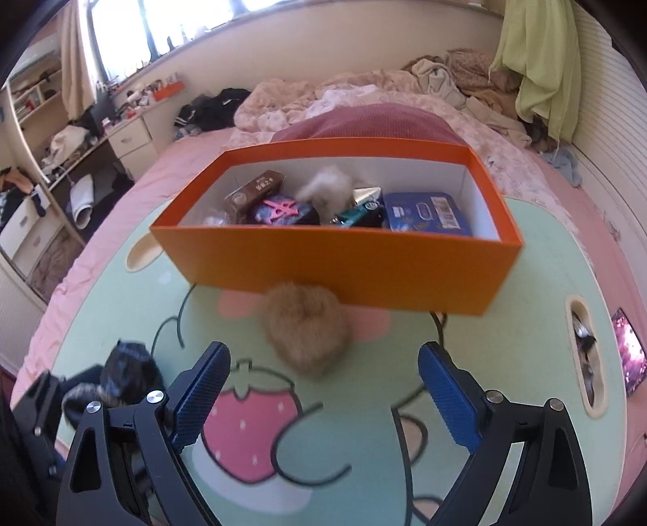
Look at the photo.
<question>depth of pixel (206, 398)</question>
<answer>8.0 cm</answer>
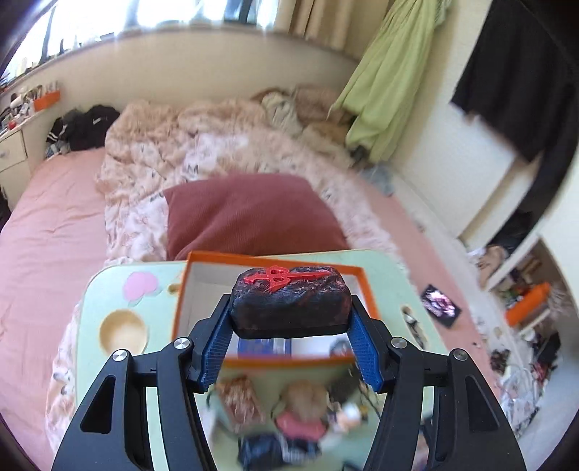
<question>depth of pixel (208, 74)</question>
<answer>79.9 cm</answer>
